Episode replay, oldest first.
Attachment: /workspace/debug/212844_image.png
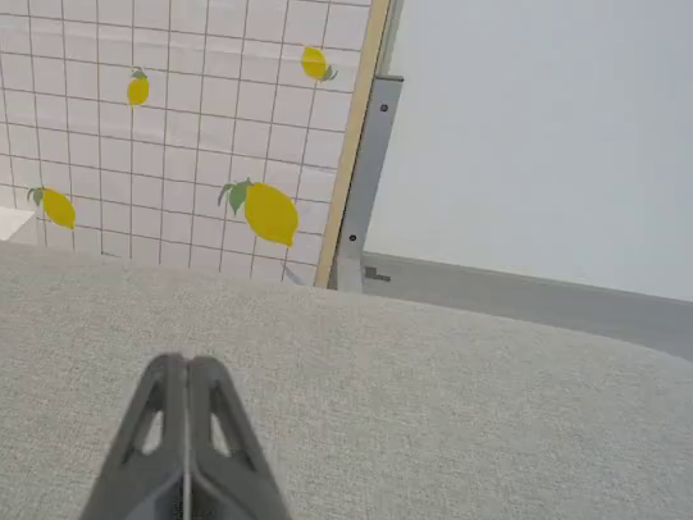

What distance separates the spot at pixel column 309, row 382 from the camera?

about 13.6 inches

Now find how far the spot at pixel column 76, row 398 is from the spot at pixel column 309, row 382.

about 4.9 inches

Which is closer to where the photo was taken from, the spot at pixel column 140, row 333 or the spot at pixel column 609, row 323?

the spot at pixel column 140, row 333

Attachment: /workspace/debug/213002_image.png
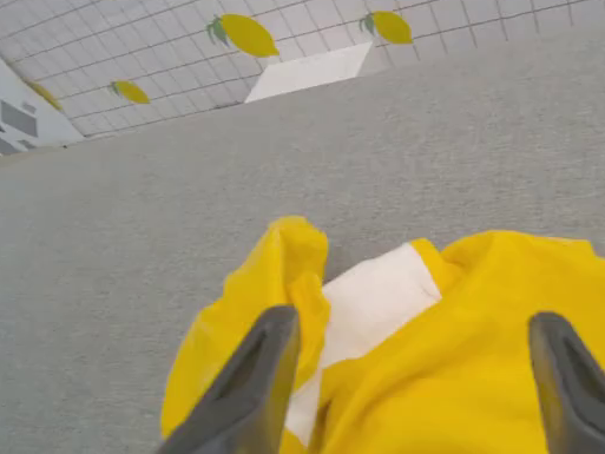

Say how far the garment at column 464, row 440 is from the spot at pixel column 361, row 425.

about 1.5 inches

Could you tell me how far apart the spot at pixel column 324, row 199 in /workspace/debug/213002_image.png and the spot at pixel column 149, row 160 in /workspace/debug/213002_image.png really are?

about 8.1 inches

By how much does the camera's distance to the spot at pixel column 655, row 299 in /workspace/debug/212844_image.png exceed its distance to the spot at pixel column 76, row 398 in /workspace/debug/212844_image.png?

about 35.5 inches

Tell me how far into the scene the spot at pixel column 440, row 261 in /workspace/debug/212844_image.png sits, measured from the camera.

about 45.7 inches

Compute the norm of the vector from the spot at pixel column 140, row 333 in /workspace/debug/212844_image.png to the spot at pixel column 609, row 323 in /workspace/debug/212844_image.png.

about 39.7 inches

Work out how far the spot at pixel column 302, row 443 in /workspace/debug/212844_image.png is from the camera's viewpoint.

about 11.8 inches

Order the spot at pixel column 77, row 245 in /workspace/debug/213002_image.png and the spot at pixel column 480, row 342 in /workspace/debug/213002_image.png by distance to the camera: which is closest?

the spot at pixel column 480, row 342 in /workspace/debug/213002_image.png

